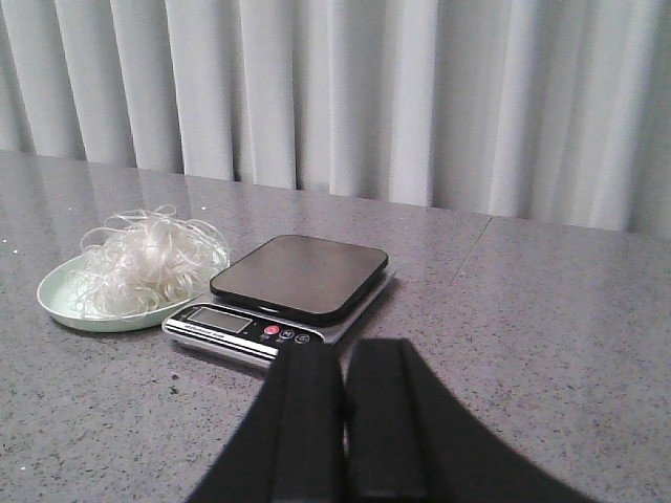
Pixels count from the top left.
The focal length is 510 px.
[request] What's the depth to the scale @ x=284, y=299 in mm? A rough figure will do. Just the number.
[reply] 451
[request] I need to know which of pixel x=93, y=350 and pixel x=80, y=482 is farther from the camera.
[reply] pixel x=93, y=350
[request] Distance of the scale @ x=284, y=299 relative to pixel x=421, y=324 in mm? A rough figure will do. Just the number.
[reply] 129
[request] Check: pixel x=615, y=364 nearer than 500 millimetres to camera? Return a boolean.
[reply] true
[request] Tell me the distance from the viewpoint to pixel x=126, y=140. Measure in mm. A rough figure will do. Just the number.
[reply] 1064
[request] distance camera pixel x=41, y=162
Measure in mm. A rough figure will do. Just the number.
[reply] 1088
